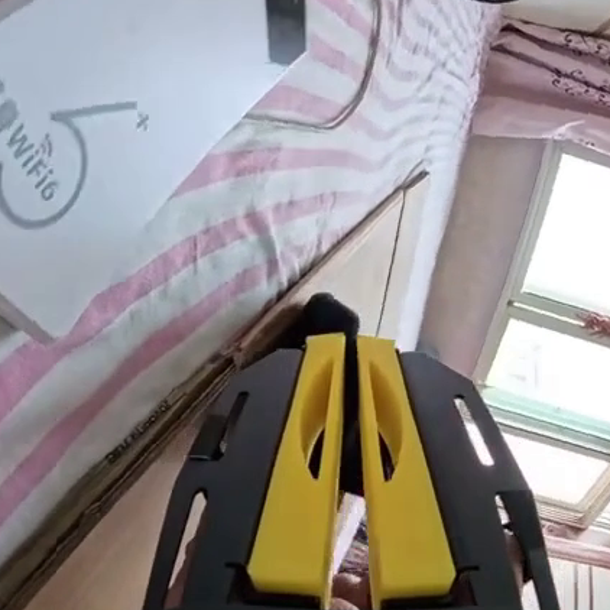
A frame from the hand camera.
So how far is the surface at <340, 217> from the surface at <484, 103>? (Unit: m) I get 2.09 m.
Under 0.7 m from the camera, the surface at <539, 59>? no
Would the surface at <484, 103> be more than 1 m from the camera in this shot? yes
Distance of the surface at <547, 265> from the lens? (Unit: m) 2.62 m or so.
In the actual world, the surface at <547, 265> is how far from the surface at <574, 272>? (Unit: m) Close to 0.22 m.
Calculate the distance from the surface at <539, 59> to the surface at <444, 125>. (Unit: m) About 1.41 m apart.
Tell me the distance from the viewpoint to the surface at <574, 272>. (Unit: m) Around 2.56 m.
